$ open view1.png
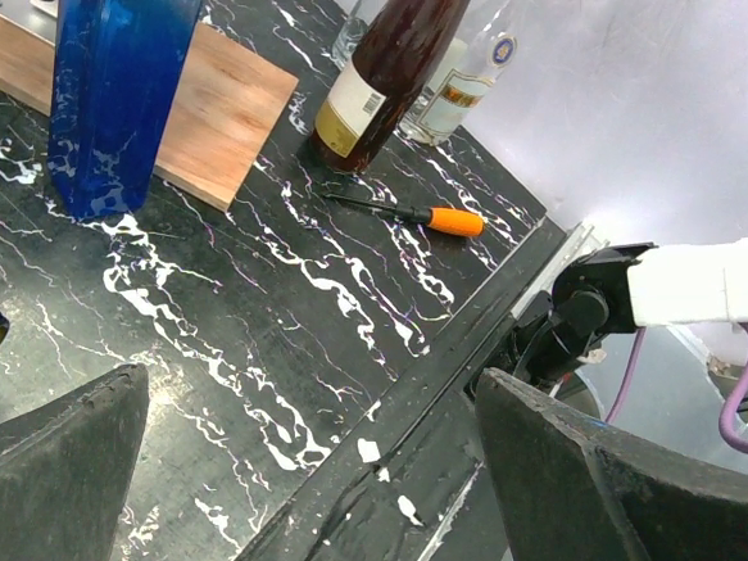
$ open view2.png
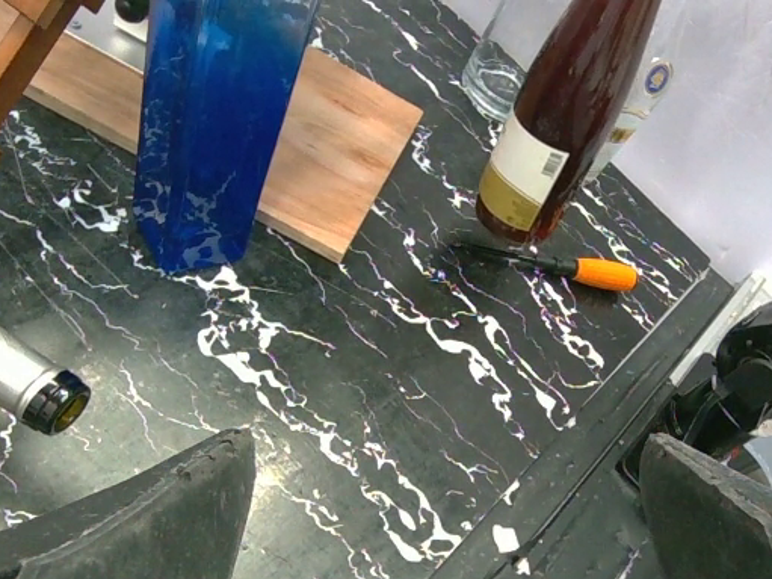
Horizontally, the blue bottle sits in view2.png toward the left.
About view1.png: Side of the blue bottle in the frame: left.
